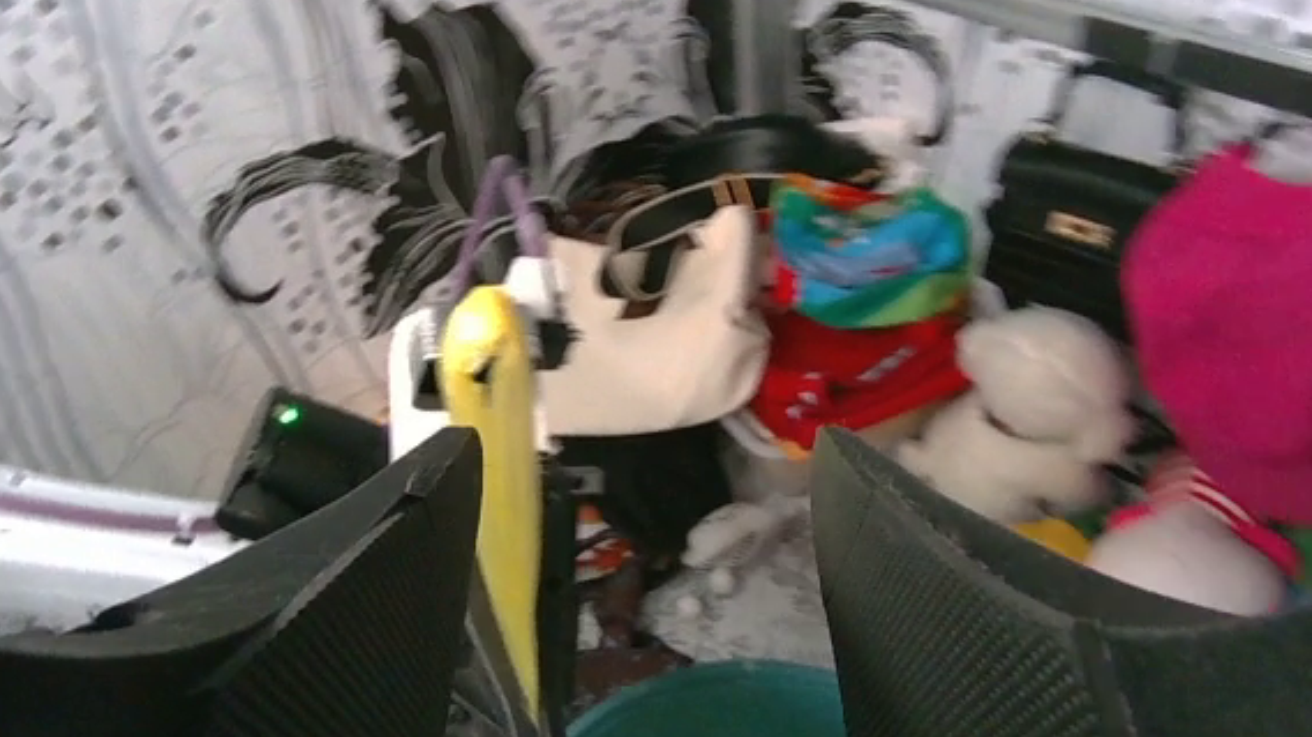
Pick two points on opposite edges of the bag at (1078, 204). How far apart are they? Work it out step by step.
Real size: about 19.2 cm
Edges: (1046, 303), (1124, 68)
Apparent size = sqrt((1124 - 1046)^2 + (303 - 68)^2) = 248 px
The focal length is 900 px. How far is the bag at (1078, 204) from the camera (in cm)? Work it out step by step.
Depth = focal length * real size / apparent size = 900 * 19.2 / 248 = 69.7 cm
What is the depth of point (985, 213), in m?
0.758
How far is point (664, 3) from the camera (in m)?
0.910
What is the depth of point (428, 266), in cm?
90.3
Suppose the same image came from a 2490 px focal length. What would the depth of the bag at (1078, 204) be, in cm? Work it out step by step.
Depth = focal length * real size / apparent size = 2490 * 19.2 / 248 = 192.8 cm
